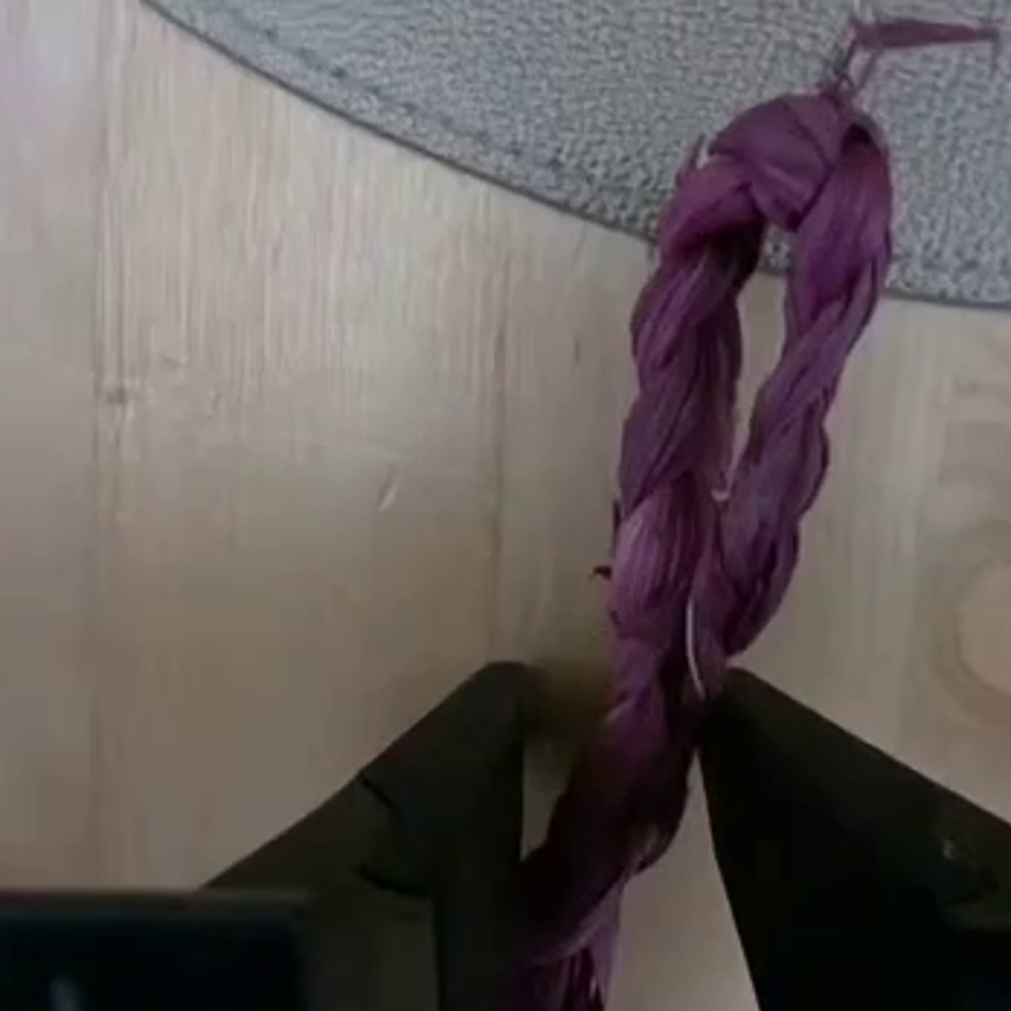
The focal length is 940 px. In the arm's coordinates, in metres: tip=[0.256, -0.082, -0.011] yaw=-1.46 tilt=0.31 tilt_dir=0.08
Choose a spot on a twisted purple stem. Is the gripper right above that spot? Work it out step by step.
Twisted purple stem: at (701, 524)
Going straight down, the gripper lands at: (607, 696)
Offset right in the picture ≈ 0.008 m
Offset up in the picture ≈ 0.020 m
Picture right, in the arm's axes = (cos(yaw), sin(yaw)) = (cos(-1.46), sin(-1.46)) = (0.111, -0.994)
Picture up, in the arm's axes = (-sin(yaw), cos(yaw)) = (0.994, 0.111)
Move = offset right × picture right + offset up × picture up = 0.008 × (0.111, -0.994) + 0.020 × (0.994, 0.111) = (0.021, -0.006) m
Target = tip + move = (0.256, -0.082) + (0.021, -0.006) = (0.277, -0.088) m
Distance to move = √(0.021² + (-0.006)²) = 0.022 m
Lined up (within 0.02 m)? 0.022 ≥ 0.02, so no
